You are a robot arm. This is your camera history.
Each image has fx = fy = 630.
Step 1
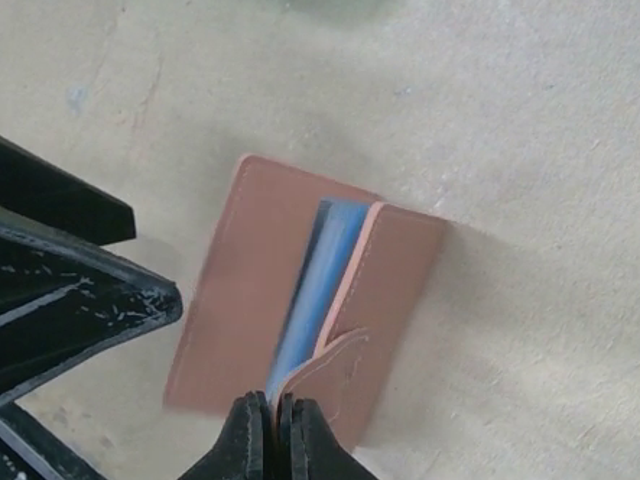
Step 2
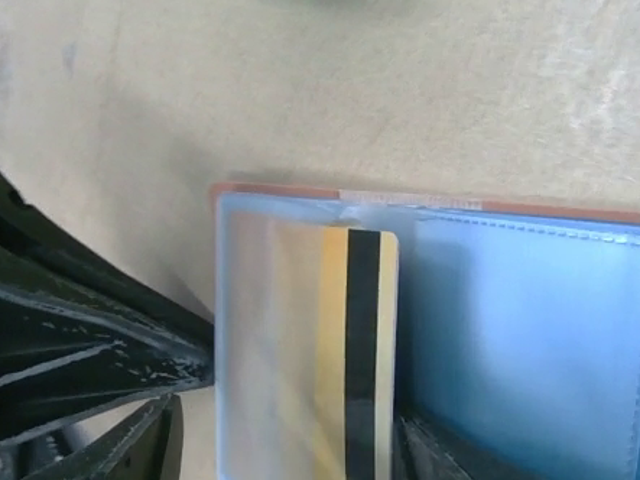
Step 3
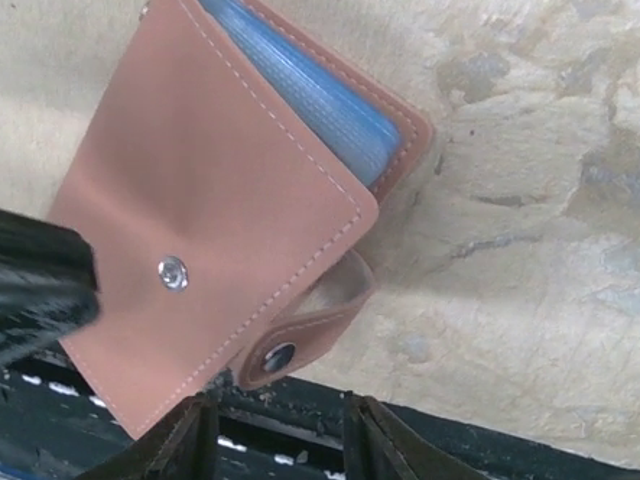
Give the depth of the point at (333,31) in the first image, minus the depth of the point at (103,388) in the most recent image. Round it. 10 cm
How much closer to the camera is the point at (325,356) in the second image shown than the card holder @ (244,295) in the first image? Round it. 9 cm
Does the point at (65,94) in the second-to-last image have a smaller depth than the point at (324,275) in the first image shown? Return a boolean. false
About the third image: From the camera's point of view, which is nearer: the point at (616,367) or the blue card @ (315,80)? the blue card @ (315,80)
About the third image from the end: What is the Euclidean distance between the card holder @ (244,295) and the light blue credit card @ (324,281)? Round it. 3 cm
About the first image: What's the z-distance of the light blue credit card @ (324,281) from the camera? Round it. 24 cm
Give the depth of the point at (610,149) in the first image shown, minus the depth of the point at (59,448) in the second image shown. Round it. -12 cm
